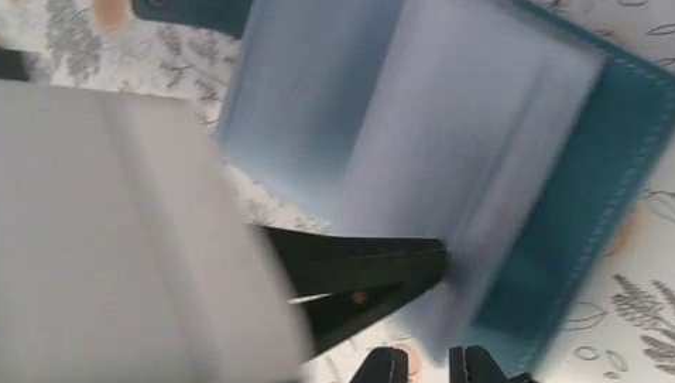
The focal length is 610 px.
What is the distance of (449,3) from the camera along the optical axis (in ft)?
0.579

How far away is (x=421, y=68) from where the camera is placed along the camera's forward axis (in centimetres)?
18.9

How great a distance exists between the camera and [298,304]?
16.8cm

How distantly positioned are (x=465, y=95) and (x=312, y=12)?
0.216ft

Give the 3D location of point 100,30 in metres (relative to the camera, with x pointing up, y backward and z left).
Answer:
(0.093, -0.365, 0.134)

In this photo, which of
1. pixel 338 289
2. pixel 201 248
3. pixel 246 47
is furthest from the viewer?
pixel 246 47

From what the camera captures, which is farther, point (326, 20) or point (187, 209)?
point (326, 20)

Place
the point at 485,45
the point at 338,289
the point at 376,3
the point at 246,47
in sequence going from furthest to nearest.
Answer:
1. the point at 246,47
2. the point at 376,3
3. the point at 485,45
4. the point at 338,289

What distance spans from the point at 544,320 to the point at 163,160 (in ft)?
0.433

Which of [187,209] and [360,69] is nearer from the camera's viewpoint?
[187,209]

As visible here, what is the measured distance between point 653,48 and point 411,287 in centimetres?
8.9

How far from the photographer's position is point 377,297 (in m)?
0.163

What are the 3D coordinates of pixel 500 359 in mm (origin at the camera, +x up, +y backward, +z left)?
(-50, -177, -49)

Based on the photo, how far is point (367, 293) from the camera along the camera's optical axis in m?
0.164

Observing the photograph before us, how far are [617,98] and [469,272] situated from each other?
0.203 ft

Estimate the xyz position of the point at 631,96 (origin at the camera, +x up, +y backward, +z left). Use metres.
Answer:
(0.024, -0.143, -0.074)

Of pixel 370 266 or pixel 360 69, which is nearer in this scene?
pixel 370 266

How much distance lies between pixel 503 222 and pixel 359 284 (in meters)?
0.045

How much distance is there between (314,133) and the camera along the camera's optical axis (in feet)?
0.727

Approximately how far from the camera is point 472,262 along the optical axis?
6.62 inches

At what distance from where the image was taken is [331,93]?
215 mm

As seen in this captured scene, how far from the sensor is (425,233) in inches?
7.00
